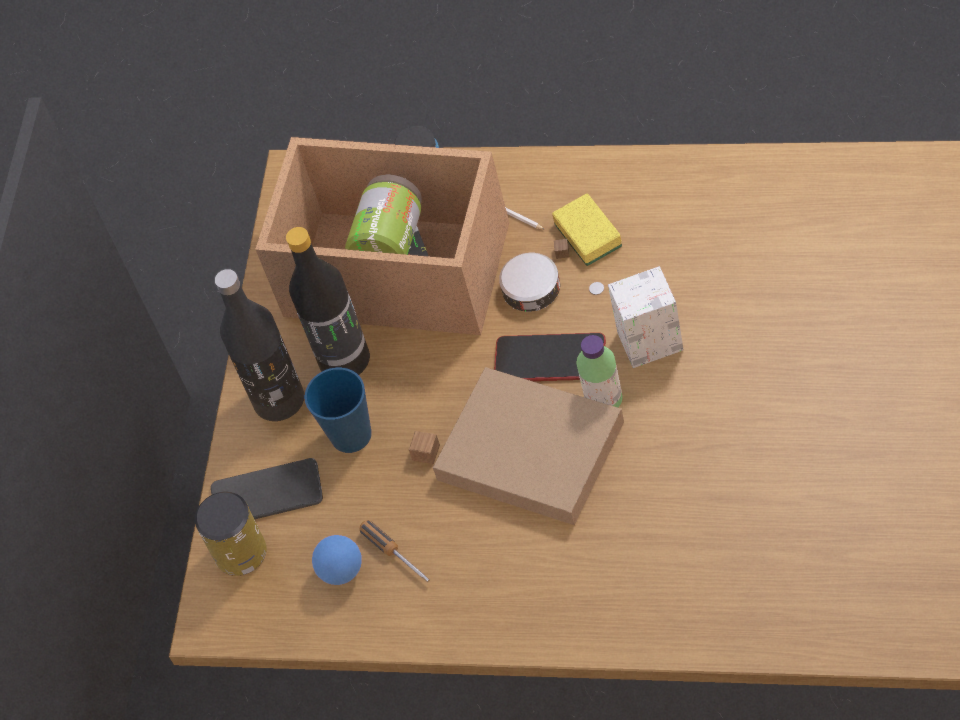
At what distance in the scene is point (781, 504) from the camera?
3.07m

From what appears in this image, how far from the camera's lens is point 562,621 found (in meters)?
3.03

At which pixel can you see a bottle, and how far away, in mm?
(598, 372), 3109 mm

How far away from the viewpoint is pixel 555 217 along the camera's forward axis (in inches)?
132.06

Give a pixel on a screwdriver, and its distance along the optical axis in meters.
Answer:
(385,544), 3.109 meters

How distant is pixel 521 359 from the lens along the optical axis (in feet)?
10.67

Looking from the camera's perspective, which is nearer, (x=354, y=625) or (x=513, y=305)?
(x=354, y=625)

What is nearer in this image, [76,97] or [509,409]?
[509,409]

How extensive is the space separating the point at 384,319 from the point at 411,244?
11.5cm

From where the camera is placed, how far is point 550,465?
10.228 feet

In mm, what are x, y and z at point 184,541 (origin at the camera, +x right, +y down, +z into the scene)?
(-522, 320, 4066)

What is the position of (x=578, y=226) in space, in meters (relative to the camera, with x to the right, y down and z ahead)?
(0.143, -0.193, 3.337)

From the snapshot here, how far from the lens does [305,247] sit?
10.059ft

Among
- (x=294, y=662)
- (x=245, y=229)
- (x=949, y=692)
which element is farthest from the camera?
(x=245, y=229)

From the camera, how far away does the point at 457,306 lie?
3.24 m

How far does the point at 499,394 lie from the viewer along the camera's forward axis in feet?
10.48

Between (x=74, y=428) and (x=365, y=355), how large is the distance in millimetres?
622

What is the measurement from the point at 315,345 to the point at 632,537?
0.53 metres
